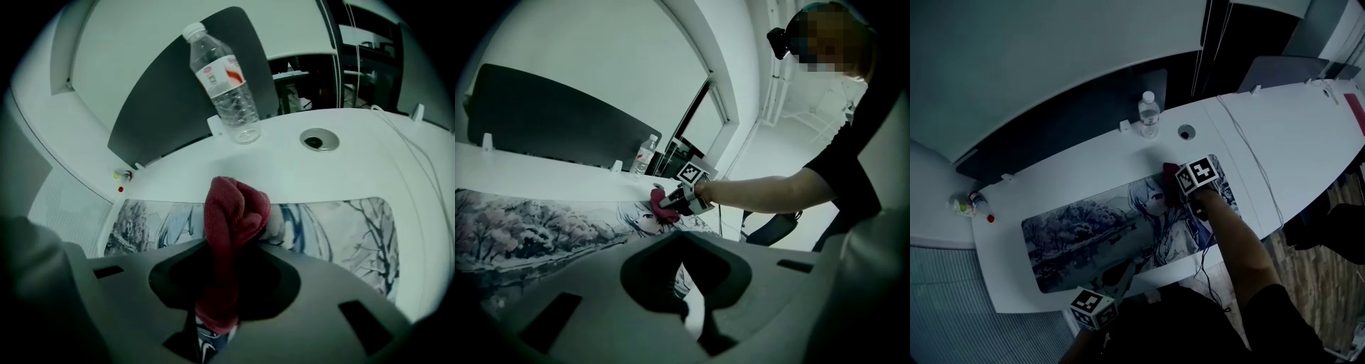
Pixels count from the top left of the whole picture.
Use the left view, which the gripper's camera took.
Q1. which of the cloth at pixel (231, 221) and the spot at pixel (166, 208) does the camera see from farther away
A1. the spot at pixel (166, 208)

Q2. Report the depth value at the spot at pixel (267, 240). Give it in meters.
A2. approximately 0.100 m

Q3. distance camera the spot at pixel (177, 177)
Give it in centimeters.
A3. approximately 26.5 cm

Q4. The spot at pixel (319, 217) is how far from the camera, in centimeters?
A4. approximately 8.7 cm

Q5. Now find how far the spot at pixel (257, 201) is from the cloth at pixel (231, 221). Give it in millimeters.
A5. approximately 31 mm

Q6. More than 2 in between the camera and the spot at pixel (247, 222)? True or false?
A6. true

